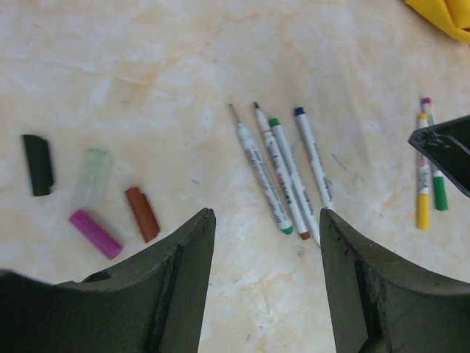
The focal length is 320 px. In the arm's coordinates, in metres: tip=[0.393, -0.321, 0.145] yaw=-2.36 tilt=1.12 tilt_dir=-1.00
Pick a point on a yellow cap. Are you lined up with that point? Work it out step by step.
Yellow cap: at (423, 215)
Where the gripper would land if lowered vertically: (205, 227)
Gap right in the picture ≈ 0.256 m
Gap up in the picture ≈ 0.019 m
Picture right, in the arm's axes = (cos(yaw), sin(yaw)) = (cos(-2.36), sin(-2.36)) = (-0.710, -0.704)
Picture up, in the arm's axes = (-sin(yaw), cos(yaw)) = (0.704, -0.710)
Move = gap right × picture right + gap up × picture up = 0.256 × (-0.710, -0.704) + 0.019 × (0.704, -0.710) = (-0.168, -0.194) m
New position = tip + move = (0.393, -0.321) + (-0.168, -0.194) = (0.225, -0.515) m
Length of the move = √((-0.168)² + (-0.194)²) = 0.257 m
Lined up (within 0.02 m)? 0.257 ≥ 0.02, so no
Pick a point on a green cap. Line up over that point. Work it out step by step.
Green cap: at (439, 199)
Where the gripper would land if lowered vertically: (205, 227)
Gap right in the picture ≈ 0.286 m
Gap up in the picture ≈ 0.039 m
Picture right, in the arm's axes = (cos(yaw), sin(yaw)) = (cos(-2.36), sin(-2.36)) = (-0.710, -0.704)
Picture up, in the arm's axes = (-sin(yaw), cos(yaw)) = (0.704, -0.710)
Move = gap right × picture right + gap up × picture up = 0.286 × (-0.710, -0.704) + 0.039 × (0.704, -0.710) = (-0.176, -0.229) m
New position = tip + move = (0.393, -0.321) + (-0.176, -0.229) = (0.217, -0.550) m
Length of the move = √((-0.176)² + (-0.229)²) = 0.289 m
Lined up already (within 0.02 m)? 0.289 ≥ 0.02, so no
